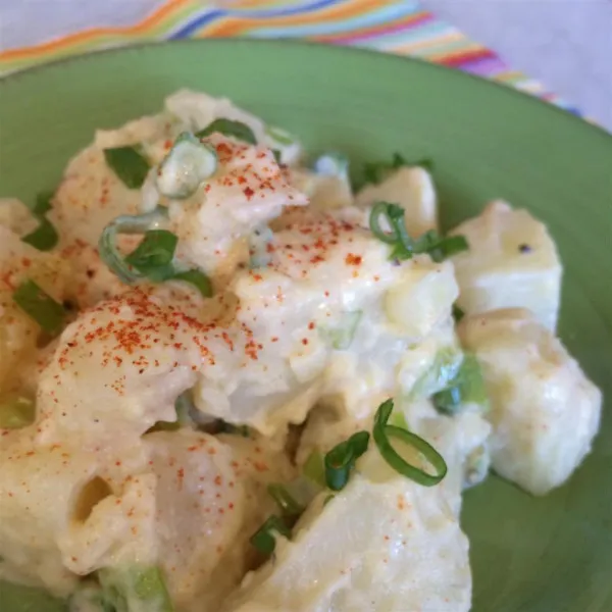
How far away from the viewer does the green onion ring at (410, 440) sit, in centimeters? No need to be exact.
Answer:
18cm
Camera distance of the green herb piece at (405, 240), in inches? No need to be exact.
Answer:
8in
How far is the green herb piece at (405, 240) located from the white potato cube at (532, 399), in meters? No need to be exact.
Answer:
0.03m
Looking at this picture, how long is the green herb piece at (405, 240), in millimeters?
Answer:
16mm
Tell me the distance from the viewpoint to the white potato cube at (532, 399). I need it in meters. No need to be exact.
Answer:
0.20m
